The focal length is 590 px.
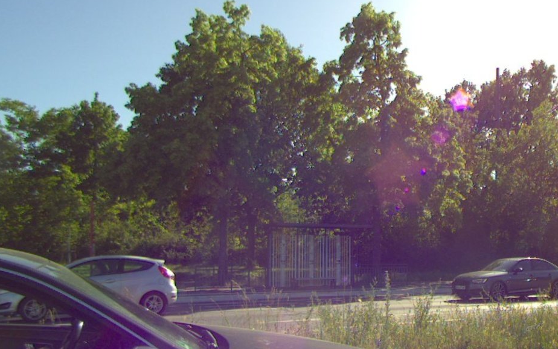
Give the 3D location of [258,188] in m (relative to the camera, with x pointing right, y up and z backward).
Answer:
(-0.79, -0.58, -25.66)

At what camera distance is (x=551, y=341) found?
707cm

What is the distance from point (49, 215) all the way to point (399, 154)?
3187cm

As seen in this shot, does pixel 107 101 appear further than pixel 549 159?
Yes

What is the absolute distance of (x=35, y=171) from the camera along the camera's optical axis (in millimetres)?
49125

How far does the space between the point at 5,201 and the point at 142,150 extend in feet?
89.5

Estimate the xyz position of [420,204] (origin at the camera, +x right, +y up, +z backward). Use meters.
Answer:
(6.81, -1.36, -28.00)

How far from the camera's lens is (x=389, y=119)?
29078 millimetres

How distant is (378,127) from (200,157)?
972cm

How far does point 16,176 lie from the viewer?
170 feet

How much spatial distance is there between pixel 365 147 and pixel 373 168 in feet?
6.59

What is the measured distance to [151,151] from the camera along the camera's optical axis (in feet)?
81.6

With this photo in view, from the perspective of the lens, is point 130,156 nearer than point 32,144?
Yes

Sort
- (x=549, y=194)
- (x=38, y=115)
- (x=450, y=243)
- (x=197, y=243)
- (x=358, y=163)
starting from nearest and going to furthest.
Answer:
(x=358, y=163)
(x=549, y=194)
(x=450, y=243)
(x=197, y=243)
(x=38, y=115)

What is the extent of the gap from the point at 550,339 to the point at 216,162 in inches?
758

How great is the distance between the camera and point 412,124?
29.8m

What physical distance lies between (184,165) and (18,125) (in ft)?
110

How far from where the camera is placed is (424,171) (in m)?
27.1

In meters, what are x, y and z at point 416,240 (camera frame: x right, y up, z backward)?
(8.72, -3.94, -36.58)

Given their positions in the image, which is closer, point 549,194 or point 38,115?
point 549,194

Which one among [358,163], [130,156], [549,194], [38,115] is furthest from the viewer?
[38,115]

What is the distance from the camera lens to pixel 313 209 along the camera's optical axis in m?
39.5

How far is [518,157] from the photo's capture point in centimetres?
3408
